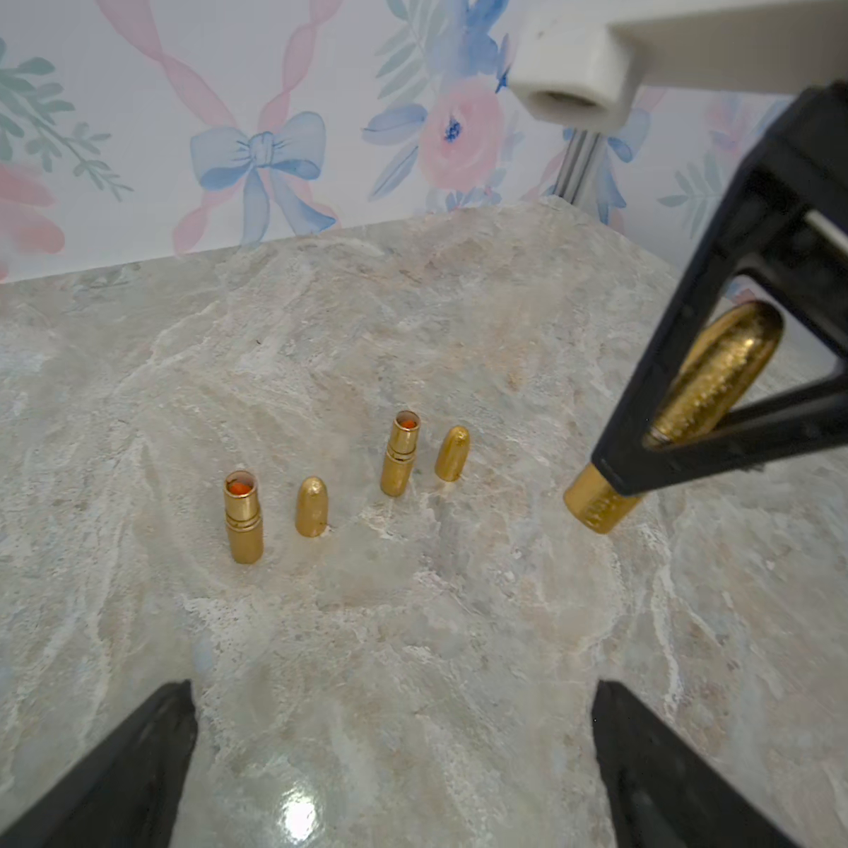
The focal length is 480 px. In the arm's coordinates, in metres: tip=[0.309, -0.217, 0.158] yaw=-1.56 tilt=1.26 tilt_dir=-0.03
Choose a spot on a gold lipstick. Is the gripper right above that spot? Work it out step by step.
Gold lipstick: pixel (242, 487)
Where the gripper would land: (349, 829)
Error right in the picture ≈ -0.065 m
Error up in the picture ≈ 0.119 m
Picture right, in the arm's axes = (cos(yaw), sin(yaw)) = (cos(-1.56), sin(-1.56)) = (0.011, -1.000)
Picture up, in the arm's axes = (-sin(yaw), cos(yaw)) = (1.000, 0.011)
Move = error right × picture right + error up × picture up = -0.065 × (0.011, -1.000) + 0.119 × (1.000, 0.011) = (0.118, 0.066) m
New position = tip + move = (0.309, -0.217) + (0.118, 0.066) = (0.427, -0.151) m
Distance to move = √(0.118² + 0.066²) = 0.135 m
Lined up (within 0.02 m)? 0.135 ≥ 0.02, so no
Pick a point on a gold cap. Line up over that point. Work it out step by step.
Gold cap: pixel (454, 451)
Where the gripper would land: (349, 829)
Error right in the picture ≈ 0.058 m
Error up in the picture ≈ 0.186 m
Picture right, in the arm's axes = (cos(yaw), sin(yaw)) = (cos(-1.56), sin(-1.56)) = (0.011, -1.000)
Picture up, in the arm's axes = (-sin(yaw), cos(yaw)) = (1.000, 0.011)
Move = error right × picture right + error up × picture up = 0.058 × (0.011, -1.000) + 0.186 × (1.000, 0.011) = (0.187, -0.056) m
New position = tip + move = (0.309, -0.217) + (0.187, -0.056) = (0.496, -0.273) m
Distance to move = √(0.187² + (-0.056)²) = 0.195 m
Lined up to begin with (within 0.02 m)? 0.195 ≥ 0.02, so no
